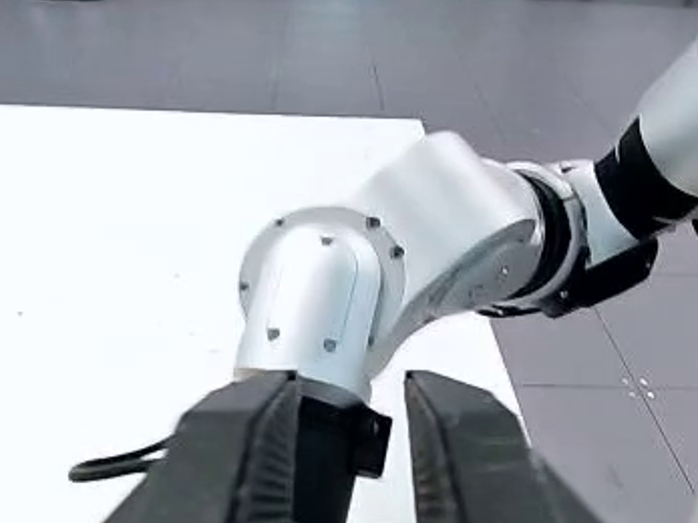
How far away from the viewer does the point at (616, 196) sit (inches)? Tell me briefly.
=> It's 12.1 inches away.
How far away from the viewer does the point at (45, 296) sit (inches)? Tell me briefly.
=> 18.4 inches from the camera.
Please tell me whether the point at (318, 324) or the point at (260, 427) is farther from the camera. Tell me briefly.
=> The point at (318, 324).
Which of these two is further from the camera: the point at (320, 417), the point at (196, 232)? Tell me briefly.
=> My answer is the point at (196, 232).
